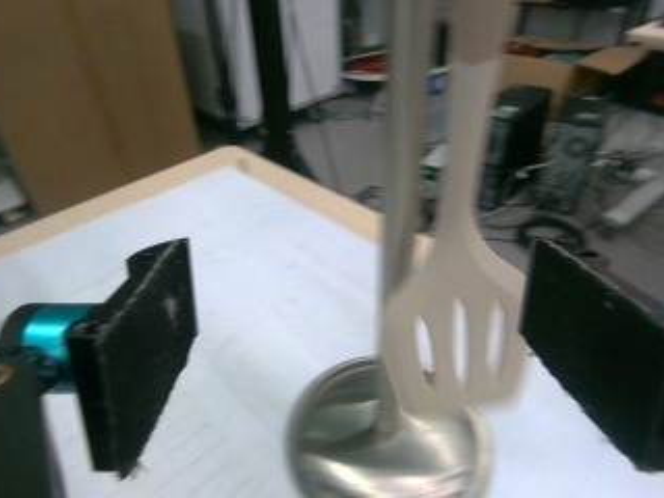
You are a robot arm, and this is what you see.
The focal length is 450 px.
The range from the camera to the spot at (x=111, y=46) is 1.68 m.
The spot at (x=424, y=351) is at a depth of 0.39 m.
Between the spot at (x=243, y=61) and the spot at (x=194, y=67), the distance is 0.63 m.
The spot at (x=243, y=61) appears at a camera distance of 1.72 m.
